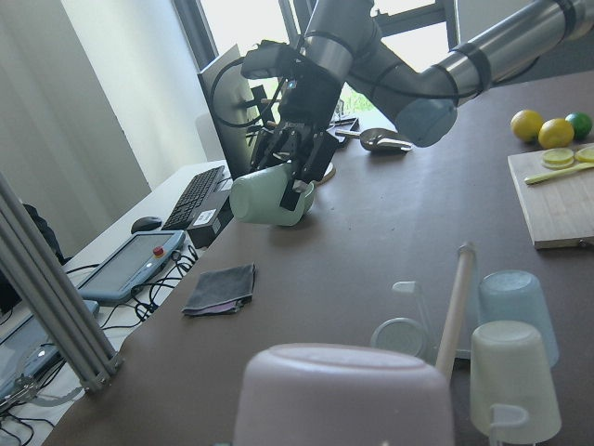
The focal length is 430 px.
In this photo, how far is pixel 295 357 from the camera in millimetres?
113

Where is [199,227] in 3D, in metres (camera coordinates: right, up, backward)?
(-0.280, -0.004, -1.231)

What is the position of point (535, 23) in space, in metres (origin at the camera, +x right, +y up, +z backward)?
(0.328, 0.277, -0.590)

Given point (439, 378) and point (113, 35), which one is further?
point (113, 35)

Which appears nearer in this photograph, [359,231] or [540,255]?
[540,255]

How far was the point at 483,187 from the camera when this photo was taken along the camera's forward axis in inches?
35.85

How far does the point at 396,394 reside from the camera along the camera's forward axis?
10.6 cm

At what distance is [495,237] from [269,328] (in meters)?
0.422

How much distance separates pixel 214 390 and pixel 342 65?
0.489 meters

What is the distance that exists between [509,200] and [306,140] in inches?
20.10

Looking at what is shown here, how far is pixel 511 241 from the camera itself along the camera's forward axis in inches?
28.98

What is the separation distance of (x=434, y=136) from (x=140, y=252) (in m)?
0.959

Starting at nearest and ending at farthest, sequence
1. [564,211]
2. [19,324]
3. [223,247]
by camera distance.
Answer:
1. [564,211]
2. [223,247]
3. [19,324]

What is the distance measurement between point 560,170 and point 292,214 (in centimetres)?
60.5

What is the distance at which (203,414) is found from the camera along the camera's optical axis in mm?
604

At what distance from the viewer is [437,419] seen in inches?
4.27

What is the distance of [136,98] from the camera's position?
2.587 metres

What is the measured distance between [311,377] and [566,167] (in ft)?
3.036

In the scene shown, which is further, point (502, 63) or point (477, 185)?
point (477, 185)

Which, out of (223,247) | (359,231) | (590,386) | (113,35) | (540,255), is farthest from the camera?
(113,35)

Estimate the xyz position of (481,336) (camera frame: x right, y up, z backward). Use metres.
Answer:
(0.161, -0.097, -0.378)

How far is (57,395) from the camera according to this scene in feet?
2.916

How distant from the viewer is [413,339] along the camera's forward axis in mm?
413
